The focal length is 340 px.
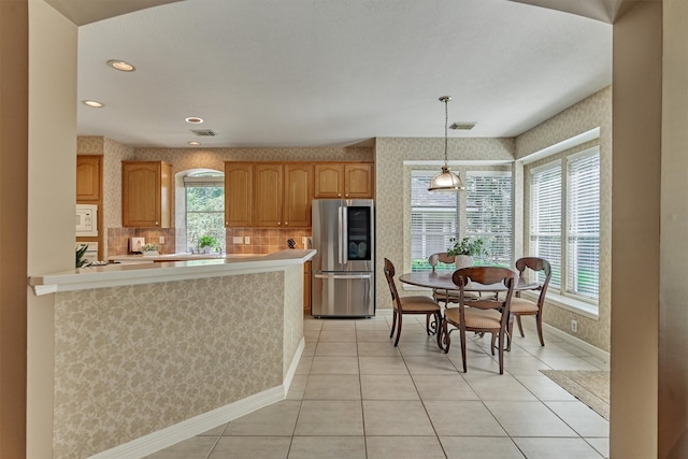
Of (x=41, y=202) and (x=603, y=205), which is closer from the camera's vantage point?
(x=41, y=202)

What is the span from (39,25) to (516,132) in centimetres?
484

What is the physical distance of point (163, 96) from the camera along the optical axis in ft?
11.0

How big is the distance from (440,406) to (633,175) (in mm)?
1798

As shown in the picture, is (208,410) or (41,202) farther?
(208,410)

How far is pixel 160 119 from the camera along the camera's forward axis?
405 cm

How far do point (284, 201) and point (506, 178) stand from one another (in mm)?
3363

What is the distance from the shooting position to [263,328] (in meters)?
2.33

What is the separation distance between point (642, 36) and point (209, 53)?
2.57 m

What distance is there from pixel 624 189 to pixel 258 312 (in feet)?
6.97

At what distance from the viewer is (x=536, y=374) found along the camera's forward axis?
113 inches

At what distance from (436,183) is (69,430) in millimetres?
3205

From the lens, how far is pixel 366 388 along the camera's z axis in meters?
2.62

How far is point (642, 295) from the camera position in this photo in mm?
1434

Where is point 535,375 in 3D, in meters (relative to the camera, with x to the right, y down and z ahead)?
(1.62, 1.23, 2.86)

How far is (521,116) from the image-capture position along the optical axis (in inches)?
155

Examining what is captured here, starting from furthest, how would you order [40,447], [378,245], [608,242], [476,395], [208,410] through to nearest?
[378,245]
[608,242]
[476,395]
[208,410]
[40,447]

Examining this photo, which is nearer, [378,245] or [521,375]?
[521,375]

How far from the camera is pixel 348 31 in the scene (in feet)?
7.43

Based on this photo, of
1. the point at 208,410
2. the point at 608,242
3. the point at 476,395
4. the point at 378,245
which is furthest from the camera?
the point at 378,245

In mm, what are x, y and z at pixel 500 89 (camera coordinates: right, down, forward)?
(1470, -1314, 3195)

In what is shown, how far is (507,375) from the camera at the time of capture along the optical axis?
2.86 meters

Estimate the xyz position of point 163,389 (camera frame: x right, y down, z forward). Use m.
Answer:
(-1.00, 0.89, 1.89)
